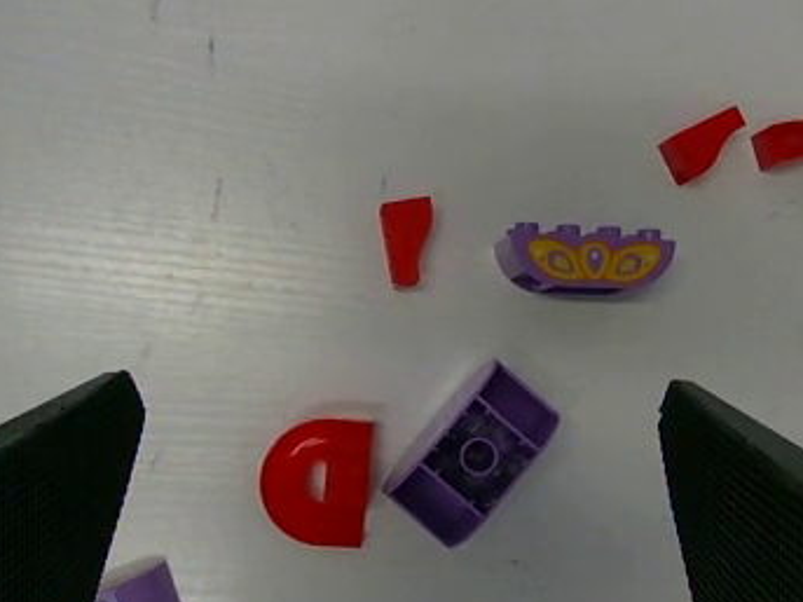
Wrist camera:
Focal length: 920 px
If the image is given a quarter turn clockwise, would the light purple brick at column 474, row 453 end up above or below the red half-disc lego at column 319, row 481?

Below

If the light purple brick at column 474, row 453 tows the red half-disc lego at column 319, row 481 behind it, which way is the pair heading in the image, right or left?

Right

